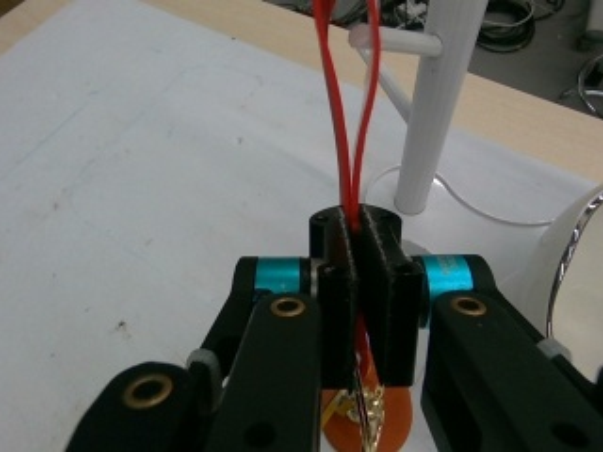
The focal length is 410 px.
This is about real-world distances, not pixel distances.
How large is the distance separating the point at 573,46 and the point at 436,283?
148.4 cm

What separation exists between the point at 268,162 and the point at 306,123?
4.6 centimetres

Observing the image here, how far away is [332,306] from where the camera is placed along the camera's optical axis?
3.21 inches

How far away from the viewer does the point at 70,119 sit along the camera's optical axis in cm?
34.5

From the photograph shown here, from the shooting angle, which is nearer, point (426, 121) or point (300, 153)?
point (426, 121)

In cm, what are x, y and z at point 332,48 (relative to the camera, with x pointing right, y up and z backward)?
(2.8, 15.9, -36.4)

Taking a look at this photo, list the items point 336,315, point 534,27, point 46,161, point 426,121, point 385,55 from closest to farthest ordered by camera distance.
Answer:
point 336,315
point 426,121
point 46,161
point 385,55
point 534,27

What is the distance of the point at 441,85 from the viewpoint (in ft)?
0.55

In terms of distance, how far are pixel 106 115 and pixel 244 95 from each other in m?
0.12

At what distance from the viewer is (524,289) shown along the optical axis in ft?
0.60

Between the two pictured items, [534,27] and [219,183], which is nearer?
[219,183]

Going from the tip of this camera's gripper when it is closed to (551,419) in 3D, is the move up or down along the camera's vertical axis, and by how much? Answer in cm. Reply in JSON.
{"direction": "down", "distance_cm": 1.6}

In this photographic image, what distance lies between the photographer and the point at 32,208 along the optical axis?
0.999ft

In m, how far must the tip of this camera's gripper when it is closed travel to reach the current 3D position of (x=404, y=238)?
0.15

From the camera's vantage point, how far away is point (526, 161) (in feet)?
0.92

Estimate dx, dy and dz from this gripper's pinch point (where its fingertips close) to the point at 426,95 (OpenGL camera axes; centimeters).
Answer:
(4.3, 6.3, -6.3)

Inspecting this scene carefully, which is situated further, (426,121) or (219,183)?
(219,183)

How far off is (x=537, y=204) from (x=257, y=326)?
25.3 cm

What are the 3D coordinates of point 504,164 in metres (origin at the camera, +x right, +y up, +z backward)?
(0.140, 0.042, -0.280)

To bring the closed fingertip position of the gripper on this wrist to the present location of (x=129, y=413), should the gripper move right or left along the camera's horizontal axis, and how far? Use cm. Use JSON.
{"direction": "left", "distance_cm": 3.3}

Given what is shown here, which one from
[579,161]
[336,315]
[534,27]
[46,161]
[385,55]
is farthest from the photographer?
[534,27]

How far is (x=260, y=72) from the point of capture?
0.35m

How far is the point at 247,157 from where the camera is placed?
30.6cm

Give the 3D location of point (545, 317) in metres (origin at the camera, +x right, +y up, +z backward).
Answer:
(0.097, -0.036, -0.159)

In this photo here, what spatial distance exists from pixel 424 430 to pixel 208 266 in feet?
0.52

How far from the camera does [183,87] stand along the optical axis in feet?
1.15

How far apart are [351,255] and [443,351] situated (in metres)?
0.03
